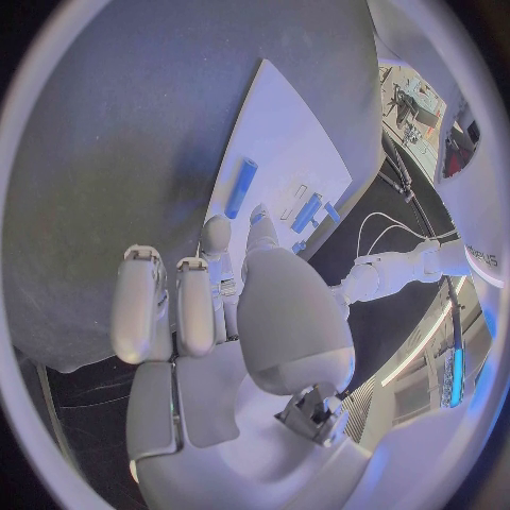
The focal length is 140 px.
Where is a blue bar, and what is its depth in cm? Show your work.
Position in the image: (313, 204)
Endpoints: (294, 231), (318, 198)
Span in the image = √((318 − 294)² + (231 − 198)²) = 41 px
True span ≈ 6.0 cm
Distance from the camera = focal length × true span / span in the image = 140 × 6.0 / 41 = 20.5 cm
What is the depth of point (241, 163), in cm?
12.0
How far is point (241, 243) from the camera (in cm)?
21.9
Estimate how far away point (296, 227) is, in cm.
23.6
